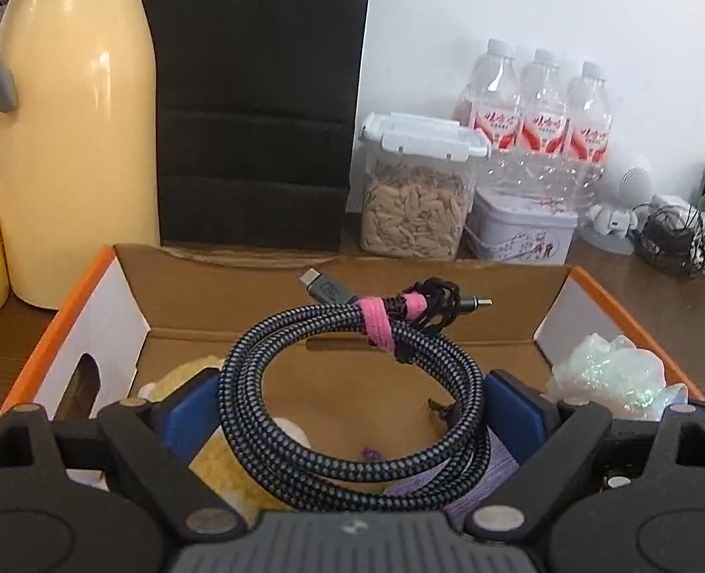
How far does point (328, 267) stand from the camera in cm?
31.4

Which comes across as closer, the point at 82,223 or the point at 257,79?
the point at 82,223

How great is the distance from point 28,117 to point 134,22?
10.2 centimetres

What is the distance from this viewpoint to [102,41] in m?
0.268

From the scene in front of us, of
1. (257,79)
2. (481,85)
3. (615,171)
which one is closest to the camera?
(257,79)

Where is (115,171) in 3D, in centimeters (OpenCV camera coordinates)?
(-17.0, -8.0, 31.5)

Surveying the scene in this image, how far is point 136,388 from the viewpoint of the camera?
27.7 centimetres

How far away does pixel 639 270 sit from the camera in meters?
0.533

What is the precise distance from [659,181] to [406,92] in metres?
0.403

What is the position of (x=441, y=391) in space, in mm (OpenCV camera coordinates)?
(58, 69, 314)

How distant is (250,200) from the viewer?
1.494ft

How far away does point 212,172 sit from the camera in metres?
0.442

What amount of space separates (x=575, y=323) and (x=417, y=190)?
194 mm

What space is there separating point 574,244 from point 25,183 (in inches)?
23.20

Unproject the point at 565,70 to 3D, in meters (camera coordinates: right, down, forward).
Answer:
(0.262, -0.261, 0.520)

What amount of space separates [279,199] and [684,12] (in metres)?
0.605

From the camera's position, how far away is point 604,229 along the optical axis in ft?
1.918

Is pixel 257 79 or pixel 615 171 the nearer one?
pixel 257 79

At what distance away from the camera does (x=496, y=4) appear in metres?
0.480

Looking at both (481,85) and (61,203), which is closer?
(61,203)

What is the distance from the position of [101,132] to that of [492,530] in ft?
1.089

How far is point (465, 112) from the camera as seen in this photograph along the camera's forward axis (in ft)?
1.695

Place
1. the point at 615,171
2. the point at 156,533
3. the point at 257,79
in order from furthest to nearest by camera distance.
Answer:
the point at 615,171 → the point at 257,79 → the point at 156,533
